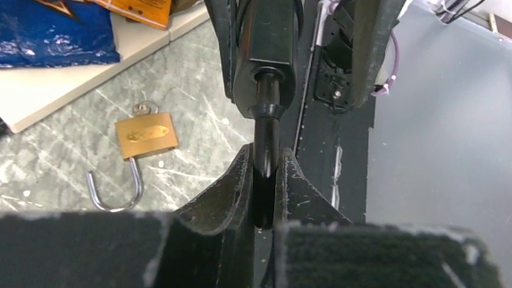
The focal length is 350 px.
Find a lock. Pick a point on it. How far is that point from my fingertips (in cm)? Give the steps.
Where the fingertips would meet: at (270, 154), depth ≈ 14.9 cm
Lock: at (146, 135), depth ≈ 43.6 cm
Forward = object depth - fingertip depth = 43.6 - 14.9 = 28.7 cm
Right of the fingertips ≈ -16.7 cm
Down from the fingertips ≈ 1.0 cm
Distance = √(forward² + right² + down²) = √(28.7² + (-16.7)² + 1.0²) = 33.2 cm
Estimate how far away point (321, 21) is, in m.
0.67
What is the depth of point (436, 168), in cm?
58.8
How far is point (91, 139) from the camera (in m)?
0.43
